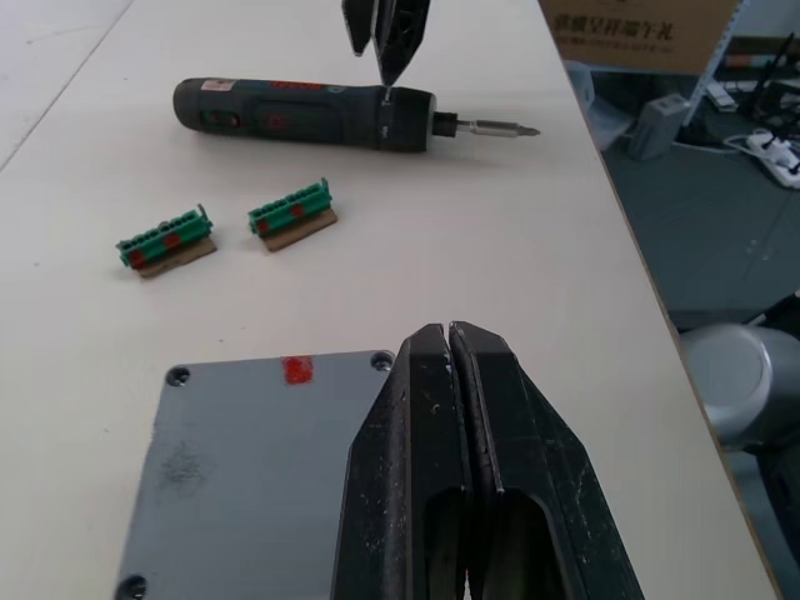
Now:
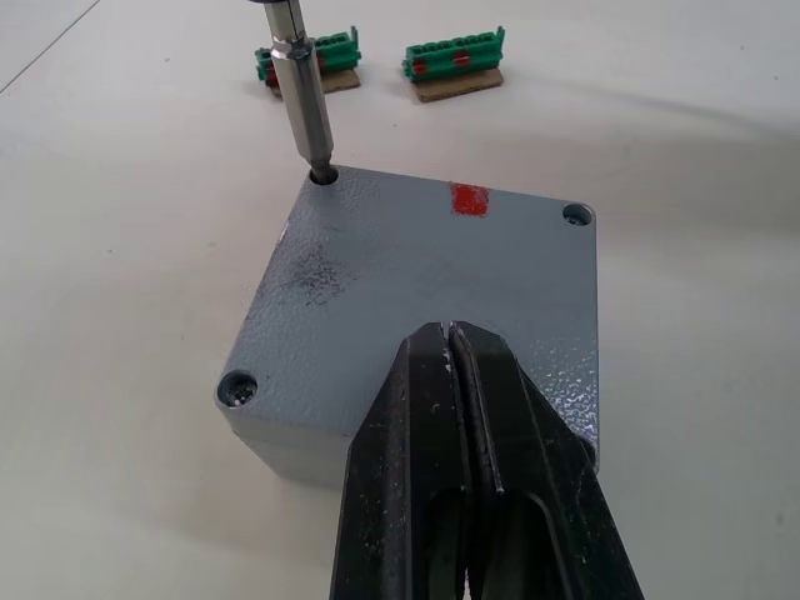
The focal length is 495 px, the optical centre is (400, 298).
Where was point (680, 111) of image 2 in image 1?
[483, 213]
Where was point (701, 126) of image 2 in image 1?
[501, 222]
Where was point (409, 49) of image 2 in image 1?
[250, 213]
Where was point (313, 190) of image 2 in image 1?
[170, 393]
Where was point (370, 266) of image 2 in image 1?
[225, 450]
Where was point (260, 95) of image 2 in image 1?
[129, 278]
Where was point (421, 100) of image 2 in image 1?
[271, 251]
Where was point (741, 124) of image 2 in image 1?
[531, 213]
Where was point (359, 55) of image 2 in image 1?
[210, 224]
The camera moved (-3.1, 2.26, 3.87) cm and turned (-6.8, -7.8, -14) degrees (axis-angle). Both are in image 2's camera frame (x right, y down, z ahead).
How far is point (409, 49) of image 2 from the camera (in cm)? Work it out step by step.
Same point in image 1: (250, 213)
Lens distortion: small
Without the rotation = (250, 213) rotated by (6.8, 7.8, 14) degrees = (349, 129)
Shift in y = 129 - 49 = 80 px
Pixels from centre = 129 - 298 = -169 px
Depth = (focal length × move down - pixels from centre × move ahead) / shift = (495 × 2.26 - (-169) × 3.87) / 80 = (1118.7 - (-654.03)) / 80 = 1772.73 / 80 = 22.2 cm
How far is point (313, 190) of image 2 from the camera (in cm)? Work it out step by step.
Same point in image 1: (170, 393)
Lens distortion: small
Without the rotation = (170, 393) rotated by (6.8, 7.8, 14) degrees = (241, 284)
Shift in y = 284 - 190 = 94 px
Pixels from centre = 284 - 298 = -14 px
Depth = (focal length × move down - pixels from centre × move ahead) / shift = (495 × 2.26 - (-14) × 3.87) / 94 = (1118.7 - (-54.18)) / 94 = 1172.88 / 94 = 12.5 cm
